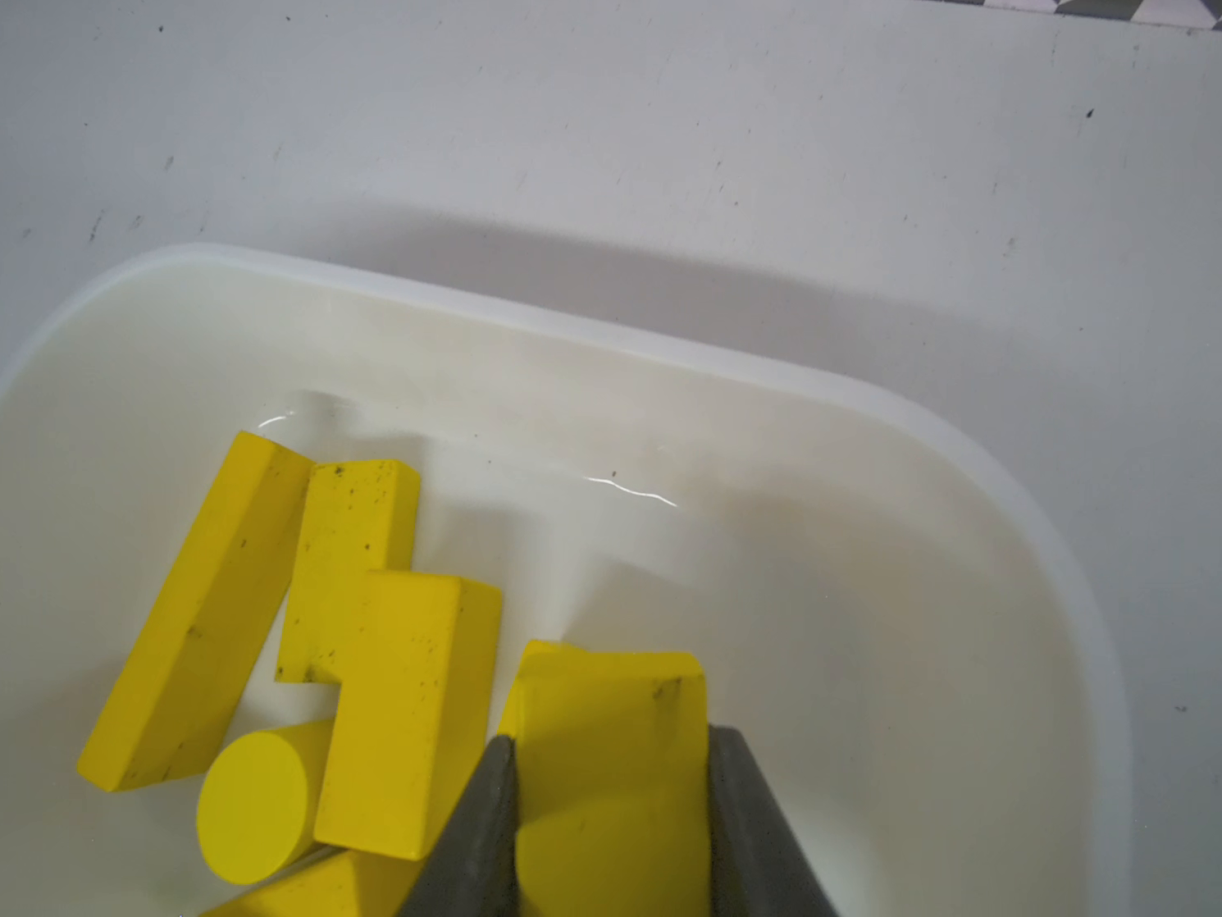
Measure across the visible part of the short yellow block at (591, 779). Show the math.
Real span ≈ 2.7 cm
Edges: (515, 779), (708, 779)
Span in pixels = 708 - 515 = 193 px
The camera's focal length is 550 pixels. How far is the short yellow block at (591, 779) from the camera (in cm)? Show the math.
Depth = focal length · real span / span in pixels = 550 · 2.7 / 193 = 7.7 cm
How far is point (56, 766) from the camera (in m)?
0.151
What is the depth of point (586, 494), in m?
0.169
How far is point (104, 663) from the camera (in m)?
0.165
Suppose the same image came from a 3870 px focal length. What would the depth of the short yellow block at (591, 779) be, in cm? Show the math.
Depth = focal length · real span / span in pixels = 3870 · 2.7 / 193 = 54.1 cm
